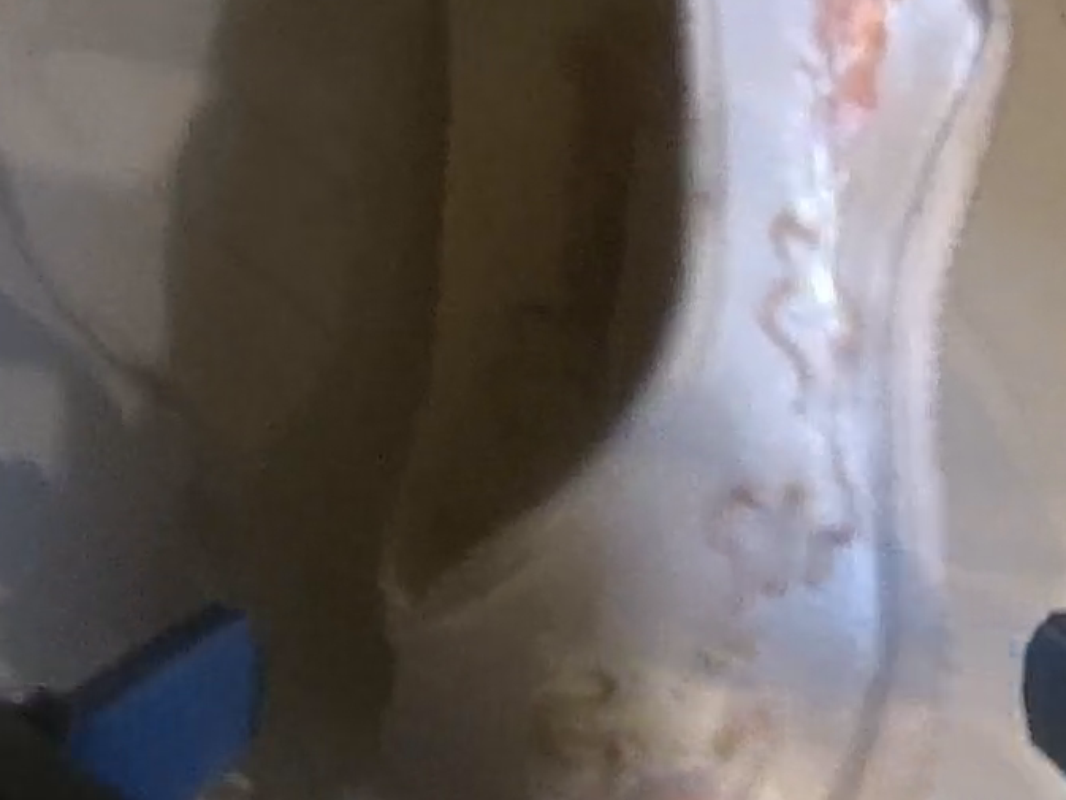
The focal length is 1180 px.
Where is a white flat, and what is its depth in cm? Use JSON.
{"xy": [789, 247], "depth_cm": 15.5}
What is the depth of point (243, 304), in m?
0.189
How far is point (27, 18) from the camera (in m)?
0.172
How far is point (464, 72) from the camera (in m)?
0.194
